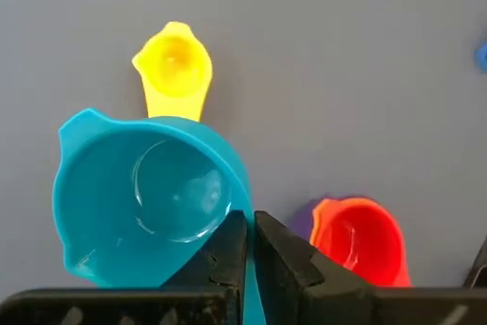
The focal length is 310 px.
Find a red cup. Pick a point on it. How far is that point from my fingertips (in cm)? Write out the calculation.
Where the fingertips would meet: pixel (249, 223), depth ≈ 11.0 cm
Red cup: pixel (356, 234), depth ≈ 24.3 cm
Forward = object depth - fingertip depth = 24.3 - 11.0 = 13.3 cm
Right of the fingertips ≈ 9.7 cm
Down from the fingertips ≈ 3.2 cm
Straight-line distance = sqrt(forward^2 + right^2 + down^2) = sqrt(13.3^2 + 9.7^2 + 3.2^2) = 16.8 cm
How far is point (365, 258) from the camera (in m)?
0.238
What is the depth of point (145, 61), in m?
0.234
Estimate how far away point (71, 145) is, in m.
0.107
